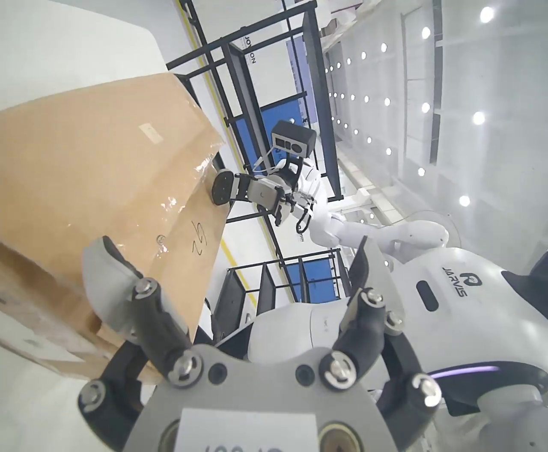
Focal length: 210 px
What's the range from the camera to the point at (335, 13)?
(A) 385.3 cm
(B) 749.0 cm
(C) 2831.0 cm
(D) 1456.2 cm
(A) 385.3 cm
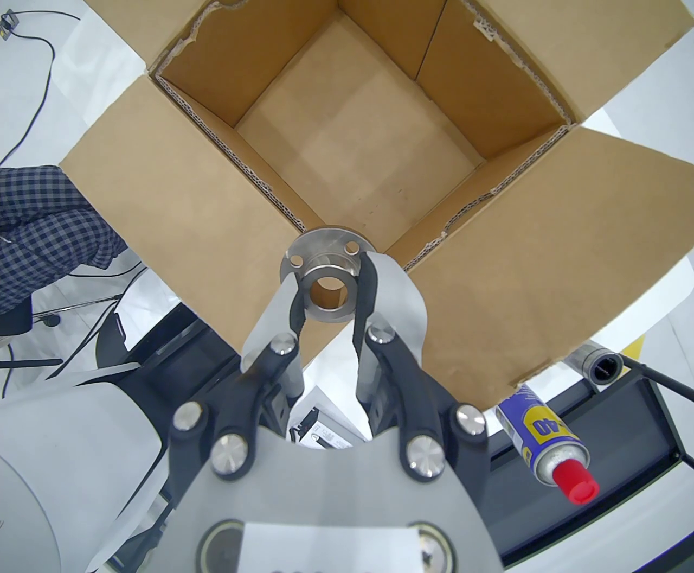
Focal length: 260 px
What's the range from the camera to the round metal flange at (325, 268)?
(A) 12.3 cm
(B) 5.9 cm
(A) 12.3 cm
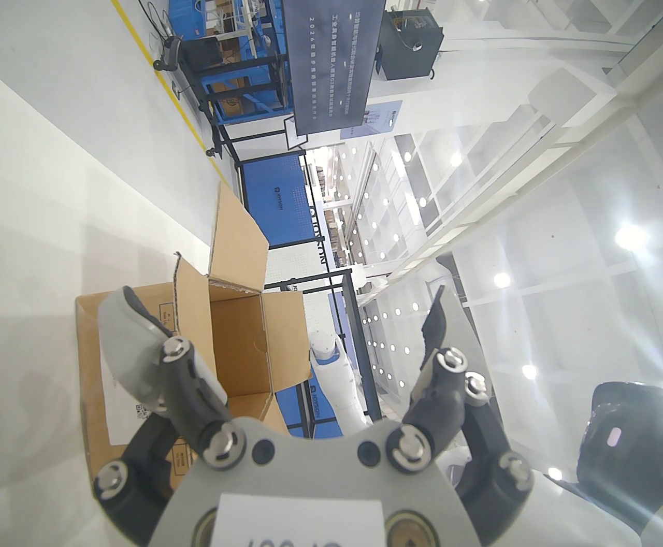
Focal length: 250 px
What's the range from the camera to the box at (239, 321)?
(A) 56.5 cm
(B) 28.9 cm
(A) 56.5 cm
